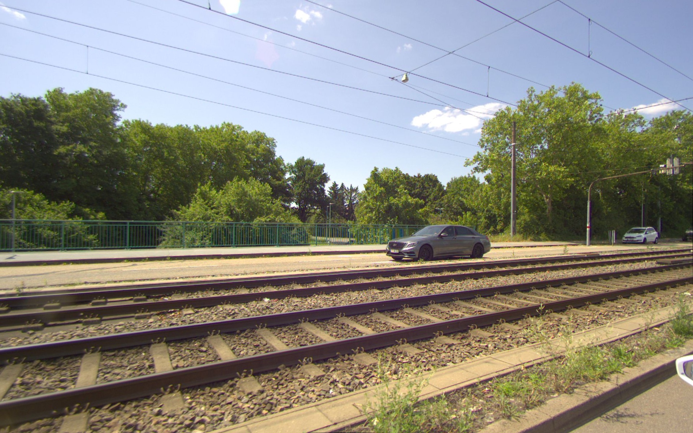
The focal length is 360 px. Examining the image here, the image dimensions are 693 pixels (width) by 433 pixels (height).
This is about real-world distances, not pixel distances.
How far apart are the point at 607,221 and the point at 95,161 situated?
63.8 metres

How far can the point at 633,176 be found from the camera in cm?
4321

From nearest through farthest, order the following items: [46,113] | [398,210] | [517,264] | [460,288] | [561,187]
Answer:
[460,288] < [517,264] < [398,210] < [561,187] < [46,113]

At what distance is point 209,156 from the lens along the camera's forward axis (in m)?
63.5

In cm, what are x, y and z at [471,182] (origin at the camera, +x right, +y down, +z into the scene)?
(2675, -783, 7800)

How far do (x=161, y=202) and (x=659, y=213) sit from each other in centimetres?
7623

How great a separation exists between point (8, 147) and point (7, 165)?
13.5 feet

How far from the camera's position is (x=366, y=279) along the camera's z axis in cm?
815

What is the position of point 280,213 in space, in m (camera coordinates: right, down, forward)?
(-8.86, -0.68, 45.61)

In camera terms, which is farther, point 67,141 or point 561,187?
point 67,141

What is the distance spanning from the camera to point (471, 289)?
24.5 feet

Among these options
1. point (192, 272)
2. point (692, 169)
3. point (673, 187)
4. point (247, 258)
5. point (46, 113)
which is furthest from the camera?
point (692, 169)

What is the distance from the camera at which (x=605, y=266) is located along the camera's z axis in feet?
41.3

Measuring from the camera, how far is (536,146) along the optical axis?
116 ft

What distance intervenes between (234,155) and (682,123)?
7421 cm

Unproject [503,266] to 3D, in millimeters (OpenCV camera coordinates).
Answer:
(5298, 1544, 12170)

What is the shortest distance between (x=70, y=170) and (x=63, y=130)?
497cm

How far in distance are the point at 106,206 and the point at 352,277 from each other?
4474 centimetres

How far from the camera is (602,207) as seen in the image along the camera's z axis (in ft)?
141

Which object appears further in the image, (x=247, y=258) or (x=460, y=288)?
(x=247, y=258)

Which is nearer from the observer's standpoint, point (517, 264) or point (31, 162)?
point (517, 264)

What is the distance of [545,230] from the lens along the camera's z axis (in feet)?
120

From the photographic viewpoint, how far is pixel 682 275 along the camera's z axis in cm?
996
